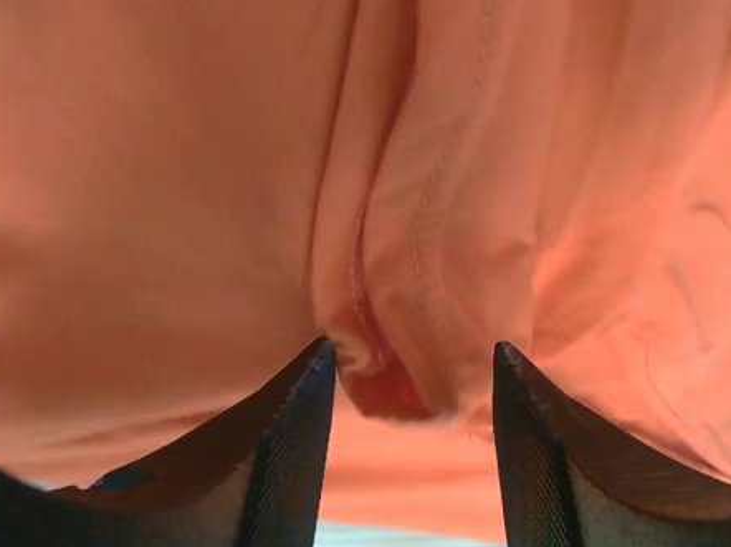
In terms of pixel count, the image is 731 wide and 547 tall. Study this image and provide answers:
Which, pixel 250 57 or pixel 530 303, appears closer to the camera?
pixel 250 57

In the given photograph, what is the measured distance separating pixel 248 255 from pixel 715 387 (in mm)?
228

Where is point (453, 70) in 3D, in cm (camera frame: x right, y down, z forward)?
(1.6, -3.6, 11.3)

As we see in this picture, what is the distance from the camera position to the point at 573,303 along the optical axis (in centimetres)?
18.1

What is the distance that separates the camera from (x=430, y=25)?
0.352ft

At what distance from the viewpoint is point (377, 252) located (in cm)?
13.9

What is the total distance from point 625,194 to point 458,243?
0.049m

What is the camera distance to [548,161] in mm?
143

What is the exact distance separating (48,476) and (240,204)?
82mm

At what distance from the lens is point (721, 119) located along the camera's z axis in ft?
0.482

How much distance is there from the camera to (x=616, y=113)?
0.138m

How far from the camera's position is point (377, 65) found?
113 mm

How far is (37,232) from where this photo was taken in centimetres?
11.2

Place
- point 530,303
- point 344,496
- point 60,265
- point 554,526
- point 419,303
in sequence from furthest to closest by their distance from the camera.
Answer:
point 344,496, point 530,303, point 419,303, point 60,265, point 554,526

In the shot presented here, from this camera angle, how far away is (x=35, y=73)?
0.310 ft

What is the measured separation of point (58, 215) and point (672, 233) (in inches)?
5.95

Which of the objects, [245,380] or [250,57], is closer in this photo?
[250,57]

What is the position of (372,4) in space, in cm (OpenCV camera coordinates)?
(0.1, -4.4, 10.5)

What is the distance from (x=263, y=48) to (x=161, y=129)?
2.2cm

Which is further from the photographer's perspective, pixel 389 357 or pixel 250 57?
pixel 389 357

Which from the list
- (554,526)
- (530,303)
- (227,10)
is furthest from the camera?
(530,303)

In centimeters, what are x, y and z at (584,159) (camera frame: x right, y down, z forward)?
(5.1, -2.7, 14.7)

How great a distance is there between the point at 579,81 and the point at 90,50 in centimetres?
9.2
